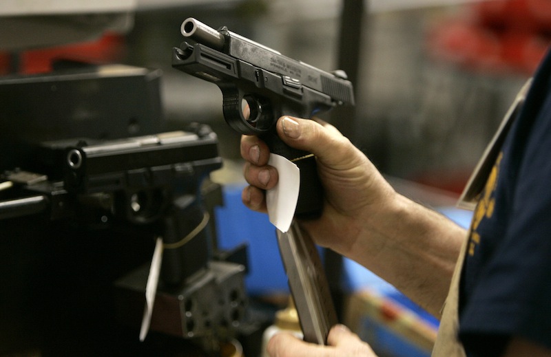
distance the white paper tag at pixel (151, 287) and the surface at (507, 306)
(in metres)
roughly 0.369 metres
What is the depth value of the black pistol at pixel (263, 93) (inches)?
roughly 27.9 inches
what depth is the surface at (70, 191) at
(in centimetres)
roughly 72.9 centimetres
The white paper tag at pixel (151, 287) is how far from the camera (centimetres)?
roughly 77.5 centimetres
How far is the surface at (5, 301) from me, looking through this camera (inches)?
roughly 29.8 inches
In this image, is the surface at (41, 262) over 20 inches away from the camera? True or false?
true
